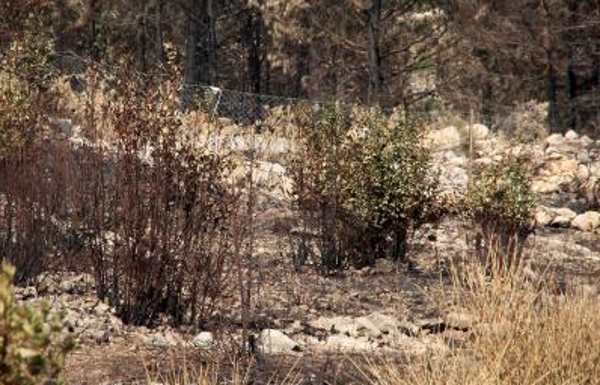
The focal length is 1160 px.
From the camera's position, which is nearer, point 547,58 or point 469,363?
point 469,363

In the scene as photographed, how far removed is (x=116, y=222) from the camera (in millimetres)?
8073

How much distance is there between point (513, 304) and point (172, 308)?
306 centimetres

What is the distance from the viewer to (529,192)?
1237cm

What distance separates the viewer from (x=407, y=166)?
11358 millimetres

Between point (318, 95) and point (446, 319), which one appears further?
point (318, 95)

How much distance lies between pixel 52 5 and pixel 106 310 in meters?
2.32

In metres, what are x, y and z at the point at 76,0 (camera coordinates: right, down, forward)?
(-4.99, -4.27, 25.64)

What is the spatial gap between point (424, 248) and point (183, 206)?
4921mm

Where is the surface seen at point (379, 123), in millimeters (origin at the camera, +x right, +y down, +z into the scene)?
(794, -697, 11694)

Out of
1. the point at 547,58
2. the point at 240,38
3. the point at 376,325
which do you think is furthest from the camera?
the point at 240,38

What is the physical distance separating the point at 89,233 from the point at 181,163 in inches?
33.5

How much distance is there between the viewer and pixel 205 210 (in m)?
8.08

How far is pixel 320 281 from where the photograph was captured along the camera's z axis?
416 inches

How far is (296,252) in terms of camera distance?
38.7ft

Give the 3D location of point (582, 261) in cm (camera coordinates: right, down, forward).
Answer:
(315, 77, 1309)

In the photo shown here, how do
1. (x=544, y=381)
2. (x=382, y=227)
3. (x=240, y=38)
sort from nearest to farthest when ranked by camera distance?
1. (x=544, y=381)
2. (x=382, y=227)
3. (x=240, y=38)

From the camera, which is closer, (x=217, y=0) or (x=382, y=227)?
(x=382, y=227)

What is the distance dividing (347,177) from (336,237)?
0.64m

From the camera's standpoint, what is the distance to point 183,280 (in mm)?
8113

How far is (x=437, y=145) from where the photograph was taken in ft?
61.8

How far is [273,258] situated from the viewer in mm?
11523

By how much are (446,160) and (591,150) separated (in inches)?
110
